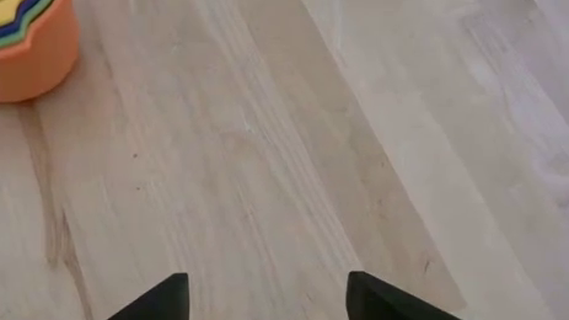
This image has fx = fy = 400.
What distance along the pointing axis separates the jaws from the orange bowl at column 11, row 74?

10.4 centimeters along the approach axis.

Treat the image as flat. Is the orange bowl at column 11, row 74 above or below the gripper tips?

The orange bowl at column 11, row 74 appears above the gripper tips in the image.

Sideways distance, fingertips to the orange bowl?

11.4 centimeters left to line up with the orange bowl.

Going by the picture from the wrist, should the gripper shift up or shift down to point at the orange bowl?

Up, in the camera frame.

